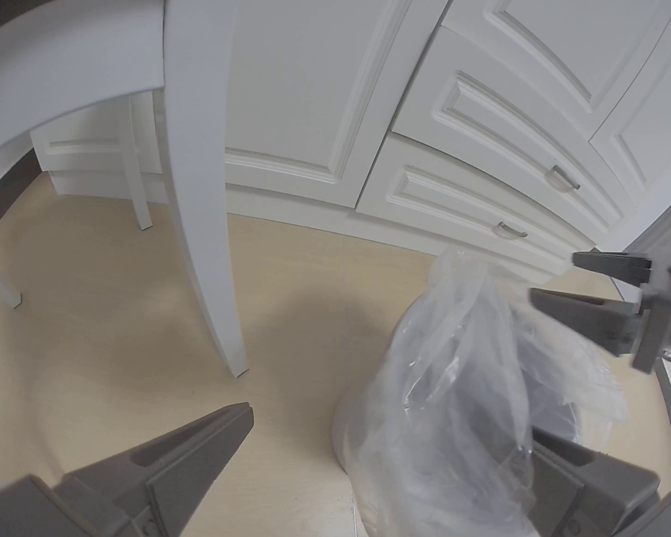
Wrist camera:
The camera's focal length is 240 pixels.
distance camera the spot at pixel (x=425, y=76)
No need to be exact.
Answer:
29 cm.
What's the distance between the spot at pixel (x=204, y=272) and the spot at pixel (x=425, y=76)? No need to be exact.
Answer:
39 cm.
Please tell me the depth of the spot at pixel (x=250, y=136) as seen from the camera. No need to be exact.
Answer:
39 cm.
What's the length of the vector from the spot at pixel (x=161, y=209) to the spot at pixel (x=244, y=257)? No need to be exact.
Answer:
25 cm.
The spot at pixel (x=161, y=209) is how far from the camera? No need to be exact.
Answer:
48 cm.
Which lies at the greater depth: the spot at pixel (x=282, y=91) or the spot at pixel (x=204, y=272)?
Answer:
The spot at pixel (x=282, y=91).
